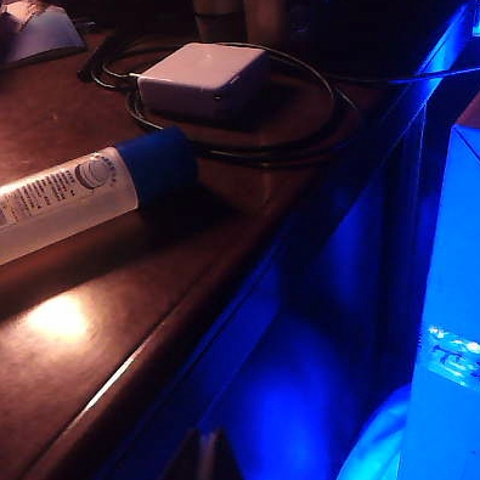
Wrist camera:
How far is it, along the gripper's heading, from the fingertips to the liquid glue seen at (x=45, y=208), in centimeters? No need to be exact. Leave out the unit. 19
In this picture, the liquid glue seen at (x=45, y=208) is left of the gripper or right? left
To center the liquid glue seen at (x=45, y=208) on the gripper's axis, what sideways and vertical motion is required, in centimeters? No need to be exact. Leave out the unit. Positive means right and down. (-11, 6)
